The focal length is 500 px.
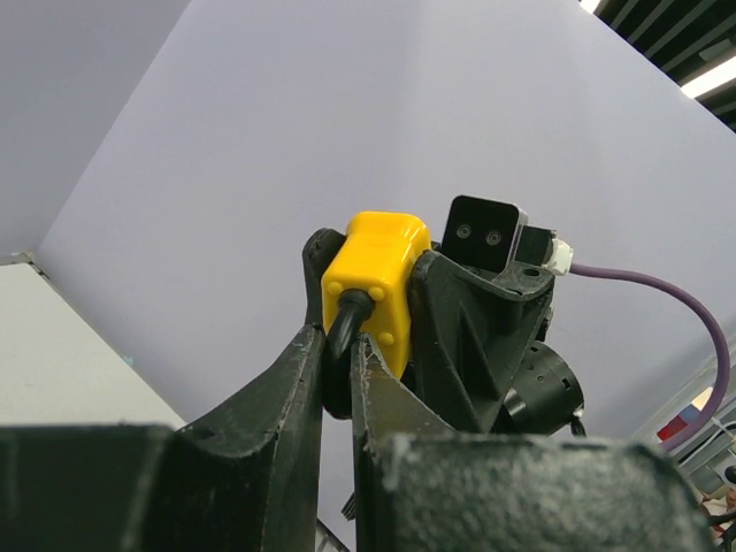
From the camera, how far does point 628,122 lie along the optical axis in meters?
0.719

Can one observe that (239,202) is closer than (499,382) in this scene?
No

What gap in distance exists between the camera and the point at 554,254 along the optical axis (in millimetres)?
273

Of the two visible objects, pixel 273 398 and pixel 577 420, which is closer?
pixel 273 398

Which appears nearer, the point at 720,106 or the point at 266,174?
the point at 266,174

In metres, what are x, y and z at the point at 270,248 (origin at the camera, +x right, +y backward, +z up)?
(-0.167, -0.852, 0.046)

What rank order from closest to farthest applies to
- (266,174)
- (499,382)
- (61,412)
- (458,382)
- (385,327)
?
1. (385,327)
2. (458,382)
3. (499,382)
4. (61,412)
5. (266,174)

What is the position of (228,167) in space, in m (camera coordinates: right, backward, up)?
(-0.240, -0.851, 0.187)

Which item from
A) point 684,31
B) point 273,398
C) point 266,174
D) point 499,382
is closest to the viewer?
point 273,398

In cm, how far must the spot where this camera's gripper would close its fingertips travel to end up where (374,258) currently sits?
2.6

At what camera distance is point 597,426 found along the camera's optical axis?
79.3 cm

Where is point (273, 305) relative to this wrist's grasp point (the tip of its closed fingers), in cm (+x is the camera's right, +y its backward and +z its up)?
(-15.7, -71.6, -3.2)

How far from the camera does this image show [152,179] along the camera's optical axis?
88.6 centimetres

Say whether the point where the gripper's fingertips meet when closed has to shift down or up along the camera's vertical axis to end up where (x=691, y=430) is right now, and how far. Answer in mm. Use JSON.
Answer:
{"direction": "down", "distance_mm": 172}

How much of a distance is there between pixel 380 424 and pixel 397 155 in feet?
2.441

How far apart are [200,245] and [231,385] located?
0.259 m

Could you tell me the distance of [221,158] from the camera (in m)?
0.852

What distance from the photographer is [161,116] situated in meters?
0.867

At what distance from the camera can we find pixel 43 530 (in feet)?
0.096

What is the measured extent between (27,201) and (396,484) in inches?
40.28

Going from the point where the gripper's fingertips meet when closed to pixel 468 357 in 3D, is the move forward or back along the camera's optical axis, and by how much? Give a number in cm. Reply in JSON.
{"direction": "forward", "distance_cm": 3.9}

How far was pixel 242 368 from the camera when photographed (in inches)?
34.97

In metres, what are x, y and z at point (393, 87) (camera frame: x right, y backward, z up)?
(0.040, -0.779, 0.293)

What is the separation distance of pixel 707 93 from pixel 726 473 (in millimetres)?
2563

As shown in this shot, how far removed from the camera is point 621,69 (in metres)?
0.712

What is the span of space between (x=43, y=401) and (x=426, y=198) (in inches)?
25.40

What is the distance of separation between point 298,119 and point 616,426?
2.329 ft
